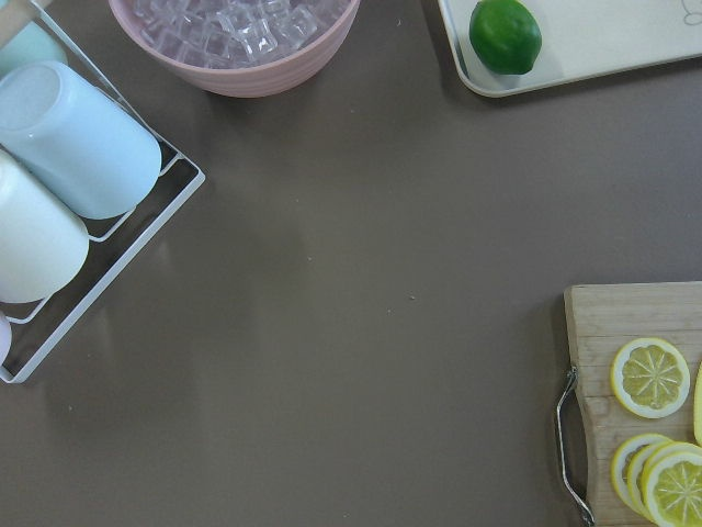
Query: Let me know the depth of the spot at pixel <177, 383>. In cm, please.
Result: It's about 39.6 centimeters away.
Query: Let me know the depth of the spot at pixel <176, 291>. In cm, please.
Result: It's about 41.5 centimeters away.
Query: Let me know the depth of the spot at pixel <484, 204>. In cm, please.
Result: It's about 42.6 centimeters away.
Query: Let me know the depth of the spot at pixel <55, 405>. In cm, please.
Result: It's about 39.4 centimeters away.
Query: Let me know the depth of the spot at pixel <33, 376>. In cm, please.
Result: It's about 40.0 centimeters away.
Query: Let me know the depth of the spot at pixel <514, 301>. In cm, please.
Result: It's about 40.6 centimeters away.
